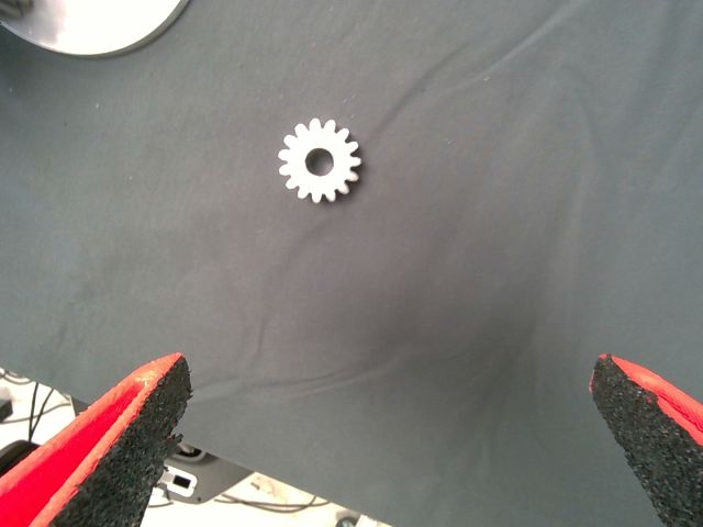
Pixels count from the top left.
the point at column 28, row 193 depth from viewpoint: 245 millimetres
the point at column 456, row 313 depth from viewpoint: 258 millimetres
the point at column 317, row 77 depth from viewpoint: 227 millimetres
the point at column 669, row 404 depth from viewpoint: 77 millimetres
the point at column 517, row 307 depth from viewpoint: 256 millimetres
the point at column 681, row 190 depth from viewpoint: 236 millimetres
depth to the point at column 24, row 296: 261 millimetres
